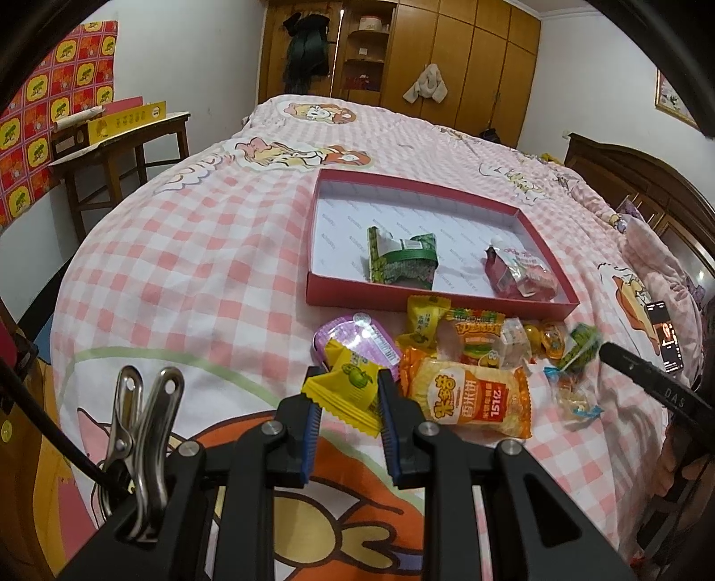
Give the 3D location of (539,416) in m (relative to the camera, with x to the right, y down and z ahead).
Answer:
(0.152, 0.087, 0.163)

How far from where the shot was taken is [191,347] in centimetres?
16.2

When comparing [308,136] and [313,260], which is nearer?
[313,260]

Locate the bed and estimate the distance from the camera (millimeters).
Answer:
(201, 246), 214 millimeters

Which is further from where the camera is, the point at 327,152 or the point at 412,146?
the point at 412,146

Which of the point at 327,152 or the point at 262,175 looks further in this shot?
the point at 327,152

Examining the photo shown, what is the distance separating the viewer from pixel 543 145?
1.80 meters

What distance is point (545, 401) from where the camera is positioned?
0.566 feet

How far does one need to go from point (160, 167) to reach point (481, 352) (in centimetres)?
184.6

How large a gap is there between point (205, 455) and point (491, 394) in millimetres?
156

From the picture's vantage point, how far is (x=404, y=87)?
79.89 inches

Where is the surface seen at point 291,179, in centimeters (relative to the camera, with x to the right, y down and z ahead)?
(-7.1, -16.5, 32.8)

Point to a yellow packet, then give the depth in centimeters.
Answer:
[346,393], 10.0 centimeters

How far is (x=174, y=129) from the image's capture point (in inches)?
35.16

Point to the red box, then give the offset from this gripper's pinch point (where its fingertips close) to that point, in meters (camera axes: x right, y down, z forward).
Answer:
(417, 291), offset (0.049, -0.044, 0.052)

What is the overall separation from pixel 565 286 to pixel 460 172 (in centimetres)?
46.9

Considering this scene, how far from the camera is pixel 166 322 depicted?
6.64 inches

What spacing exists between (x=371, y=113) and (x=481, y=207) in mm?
890

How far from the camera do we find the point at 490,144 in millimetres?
1062

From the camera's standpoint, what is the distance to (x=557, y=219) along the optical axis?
488 mm
